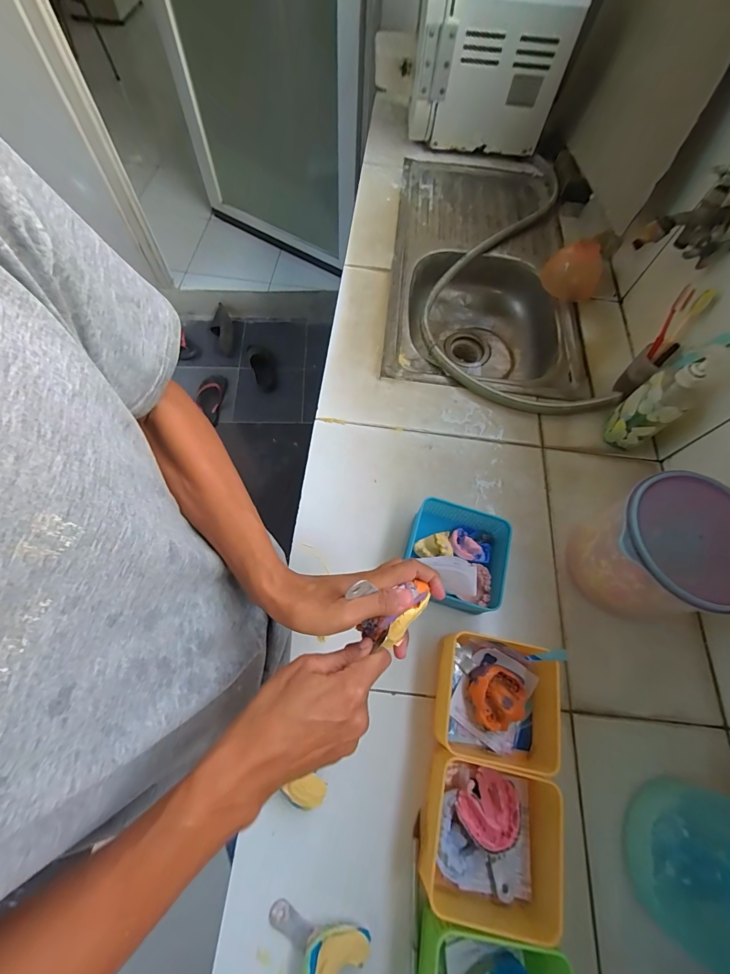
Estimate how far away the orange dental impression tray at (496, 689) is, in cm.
46.7
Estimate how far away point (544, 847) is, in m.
0.376
